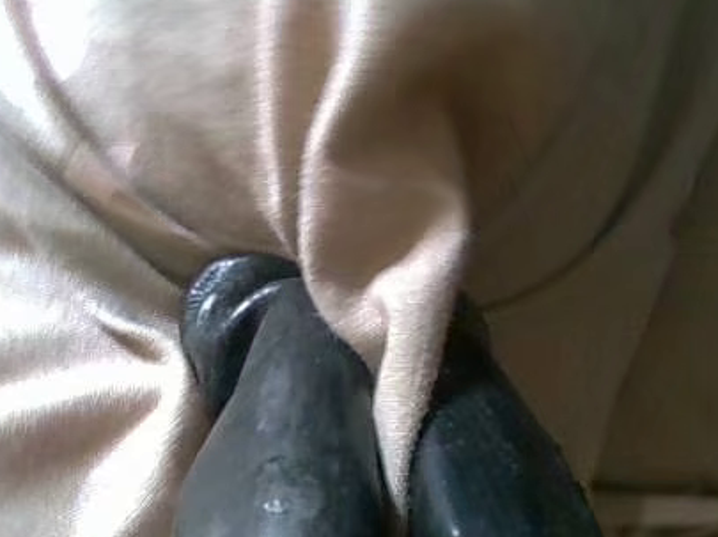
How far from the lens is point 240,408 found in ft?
0.211

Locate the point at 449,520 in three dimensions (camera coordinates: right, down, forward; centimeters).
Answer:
(0.7, 2.0, 5.5)

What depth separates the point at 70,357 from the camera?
9.2 centimetres

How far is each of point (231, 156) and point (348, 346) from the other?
0.028 metres

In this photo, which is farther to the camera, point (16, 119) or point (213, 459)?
point (16, 119)

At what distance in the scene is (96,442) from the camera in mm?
88

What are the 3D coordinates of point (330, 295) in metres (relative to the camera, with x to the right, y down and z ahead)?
(-0.003, 0.003, 0.067)

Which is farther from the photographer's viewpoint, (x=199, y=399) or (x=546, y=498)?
(x=199, y=399)

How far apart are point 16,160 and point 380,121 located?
0.059 m

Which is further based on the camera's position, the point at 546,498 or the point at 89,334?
the point at 89,334

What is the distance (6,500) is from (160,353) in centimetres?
2.6

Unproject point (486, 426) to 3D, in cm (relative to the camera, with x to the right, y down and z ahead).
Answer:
(1.1, 1.3, 5.9)

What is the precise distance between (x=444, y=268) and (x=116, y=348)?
5.2cm

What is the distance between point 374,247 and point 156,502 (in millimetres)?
42

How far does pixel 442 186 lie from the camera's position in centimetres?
6.5

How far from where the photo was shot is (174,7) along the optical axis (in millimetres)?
79

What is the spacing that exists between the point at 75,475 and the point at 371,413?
0.148 ft

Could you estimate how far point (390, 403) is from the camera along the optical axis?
0.201ft

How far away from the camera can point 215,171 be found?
0.084m

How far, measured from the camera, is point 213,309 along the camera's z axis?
3.25 inches

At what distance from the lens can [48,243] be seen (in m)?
0.096
